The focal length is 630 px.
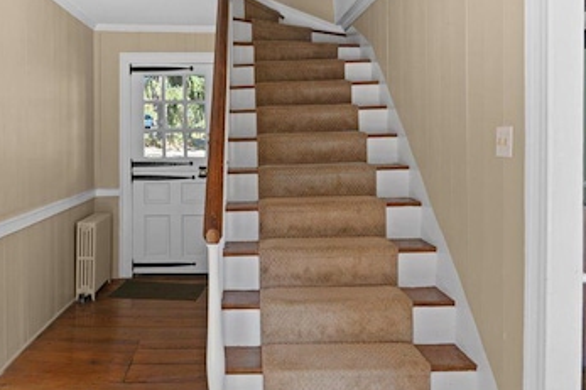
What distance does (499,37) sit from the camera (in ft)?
7.77

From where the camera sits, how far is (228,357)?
274cm

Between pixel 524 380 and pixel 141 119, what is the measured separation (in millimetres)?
4268

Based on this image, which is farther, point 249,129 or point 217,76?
point 249,129

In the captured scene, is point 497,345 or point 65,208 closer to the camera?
point 497,345

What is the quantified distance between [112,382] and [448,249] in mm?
1857

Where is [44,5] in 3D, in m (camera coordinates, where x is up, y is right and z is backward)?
(1.27, -1.66, -4.04)

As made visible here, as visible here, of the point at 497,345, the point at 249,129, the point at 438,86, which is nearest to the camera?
the point at 497,345

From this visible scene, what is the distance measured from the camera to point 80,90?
16.6 feet

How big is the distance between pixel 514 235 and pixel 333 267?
3.31 feet

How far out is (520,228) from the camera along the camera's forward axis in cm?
226

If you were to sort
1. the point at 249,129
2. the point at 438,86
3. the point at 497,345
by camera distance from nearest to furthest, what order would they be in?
the point at 497,345 → the point at 438,86 → the point at 249,129

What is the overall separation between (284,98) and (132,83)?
194 cm

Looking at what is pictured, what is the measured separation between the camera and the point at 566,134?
2080 millimetres

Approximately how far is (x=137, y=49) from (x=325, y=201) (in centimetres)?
296

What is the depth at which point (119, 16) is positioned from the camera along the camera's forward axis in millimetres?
5073

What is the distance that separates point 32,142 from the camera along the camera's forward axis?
3871 mm

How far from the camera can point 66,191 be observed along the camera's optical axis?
15.5 ft

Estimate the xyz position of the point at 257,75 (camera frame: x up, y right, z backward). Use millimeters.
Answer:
(876, -264, -4572)

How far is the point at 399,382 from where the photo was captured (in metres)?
2.65

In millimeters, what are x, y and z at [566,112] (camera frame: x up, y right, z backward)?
(263, 854, -2071)

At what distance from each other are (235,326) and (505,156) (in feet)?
4.41

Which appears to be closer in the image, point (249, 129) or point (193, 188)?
point (249, 129)
